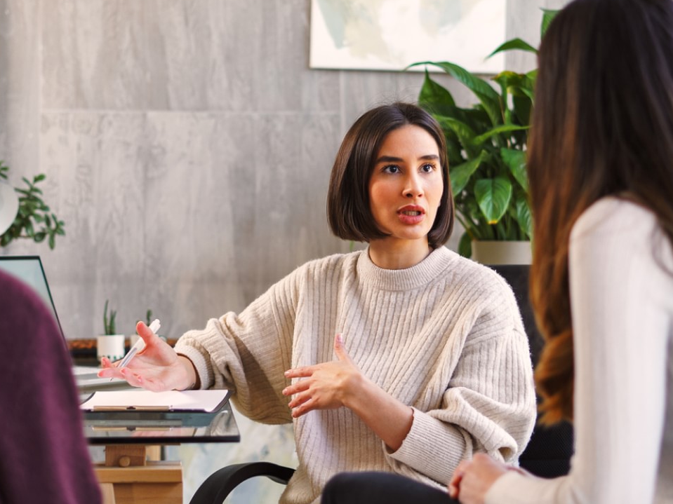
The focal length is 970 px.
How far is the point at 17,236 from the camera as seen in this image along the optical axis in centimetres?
328

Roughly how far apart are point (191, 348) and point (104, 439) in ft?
1.96

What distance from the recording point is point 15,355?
1024 millimetres

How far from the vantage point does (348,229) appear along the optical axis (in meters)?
2.22

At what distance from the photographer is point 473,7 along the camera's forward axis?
3711mm

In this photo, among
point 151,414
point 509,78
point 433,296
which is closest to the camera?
point 151,414

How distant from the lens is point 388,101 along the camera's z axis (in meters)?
3.18

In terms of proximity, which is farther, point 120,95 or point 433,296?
point 120,95

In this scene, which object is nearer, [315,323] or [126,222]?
[315,323]

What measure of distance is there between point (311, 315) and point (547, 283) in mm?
1008

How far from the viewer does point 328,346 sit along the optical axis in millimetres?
2199

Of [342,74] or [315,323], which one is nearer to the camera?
[315,323]

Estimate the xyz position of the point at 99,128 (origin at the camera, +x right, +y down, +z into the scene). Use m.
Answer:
(-0.88, -0.46, 3.62)

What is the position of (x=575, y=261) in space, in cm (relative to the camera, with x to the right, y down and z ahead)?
(28, 1, 113)

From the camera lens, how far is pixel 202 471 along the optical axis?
136 inches

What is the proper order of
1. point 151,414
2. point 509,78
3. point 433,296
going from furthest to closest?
point 509,78
point 433,296
point 151,414

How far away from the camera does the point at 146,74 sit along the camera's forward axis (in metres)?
3.63

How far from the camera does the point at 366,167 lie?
7.18 feet

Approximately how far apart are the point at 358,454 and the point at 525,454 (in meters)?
0.49

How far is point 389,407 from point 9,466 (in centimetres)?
97

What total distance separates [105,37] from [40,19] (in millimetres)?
242

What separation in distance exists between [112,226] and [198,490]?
1828mm

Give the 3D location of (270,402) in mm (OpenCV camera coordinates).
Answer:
(-159, 364, 2329)
